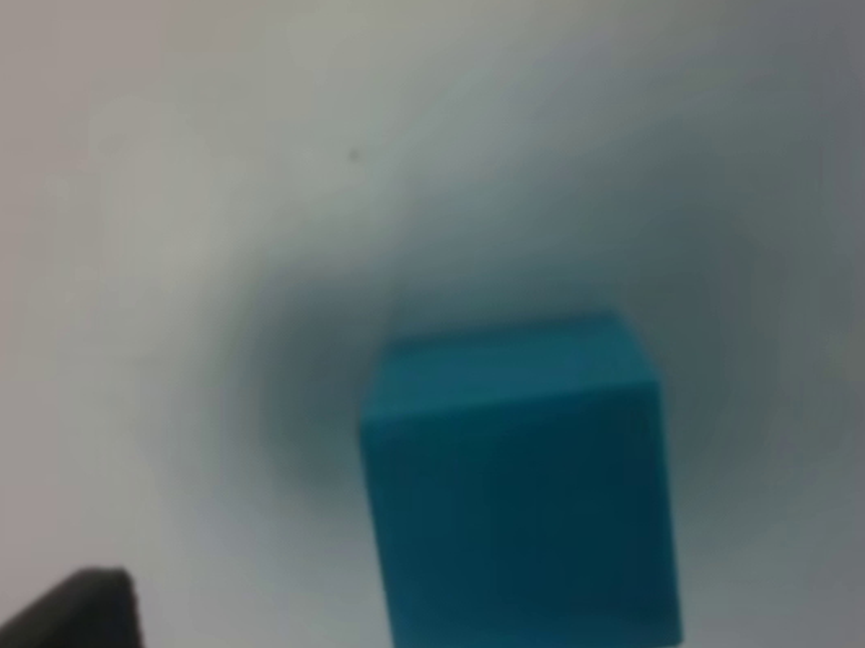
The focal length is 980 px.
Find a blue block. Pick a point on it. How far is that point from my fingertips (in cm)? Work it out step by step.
Where the fingertips would meet: pixel (508, 613), depth ≈ 12.0 cm
Blue block: pixel (515, 459), depth ≈ 12.4 cm
Ahead = object depth - fingertip depth = 12.4 - 12.0 = 0.4 cm
Right of the fingertips ≈ 0.1 cm
Down from the fingertips ≈ -1.8 cm
Straight-line distance = sqrt(ahead^2 + right^2 + down^2) = sqrt(0.4^2 + 0.1^2 + (-1.8)^2) = 1.8 cm
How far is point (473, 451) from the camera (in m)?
0.12
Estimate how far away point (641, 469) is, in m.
0.12
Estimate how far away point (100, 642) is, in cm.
10.7
